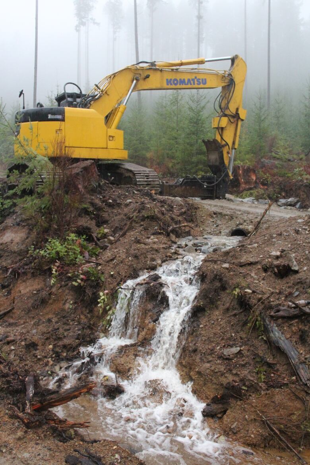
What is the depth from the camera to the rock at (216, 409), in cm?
484.8
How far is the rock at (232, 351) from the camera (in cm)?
521.1
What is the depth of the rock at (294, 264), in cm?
589.5
